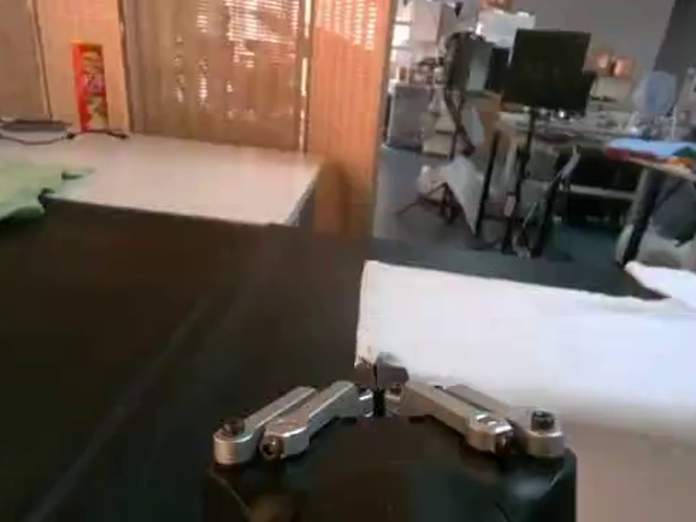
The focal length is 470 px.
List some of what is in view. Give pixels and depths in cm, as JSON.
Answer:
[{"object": "T-shirt", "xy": [553, 348], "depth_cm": 42.7}]

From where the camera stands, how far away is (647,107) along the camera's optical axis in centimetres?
399.3

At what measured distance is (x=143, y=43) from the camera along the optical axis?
1.275 metres

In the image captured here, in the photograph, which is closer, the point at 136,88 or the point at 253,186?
the point at 253,186

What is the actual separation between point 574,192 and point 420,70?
127.31 inches

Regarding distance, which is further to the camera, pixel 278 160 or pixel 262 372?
pixel 278 160

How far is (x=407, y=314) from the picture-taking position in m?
0.466

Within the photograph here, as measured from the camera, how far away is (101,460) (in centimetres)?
27.9

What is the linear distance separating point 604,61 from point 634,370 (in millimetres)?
8112

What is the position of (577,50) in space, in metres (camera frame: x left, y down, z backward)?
(-1.030, -0.943, -2.076)

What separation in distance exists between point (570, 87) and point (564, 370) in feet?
6.959

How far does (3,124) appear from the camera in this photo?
1.140 meters

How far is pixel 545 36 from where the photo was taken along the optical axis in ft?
6.948

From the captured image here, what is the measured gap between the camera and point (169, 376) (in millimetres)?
355

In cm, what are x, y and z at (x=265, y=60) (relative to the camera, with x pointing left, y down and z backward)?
(22.7, -55.6, -129.5)

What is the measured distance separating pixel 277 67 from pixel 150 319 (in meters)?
1.059

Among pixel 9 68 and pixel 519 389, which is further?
pixel 9 68

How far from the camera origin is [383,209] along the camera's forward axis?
376.6 centimetres
